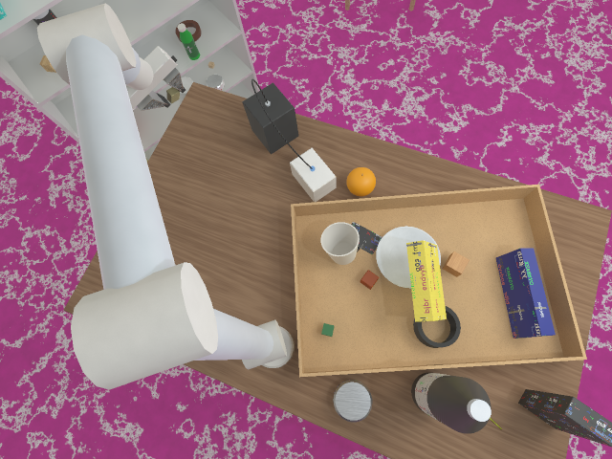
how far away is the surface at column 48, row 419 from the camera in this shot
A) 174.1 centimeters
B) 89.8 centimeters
A) 174.1 centimeters
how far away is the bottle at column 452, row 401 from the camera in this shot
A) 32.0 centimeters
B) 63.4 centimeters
B) 63.4 centimeters
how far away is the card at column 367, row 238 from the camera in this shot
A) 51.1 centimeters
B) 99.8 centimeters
B) 99.8 centimeters
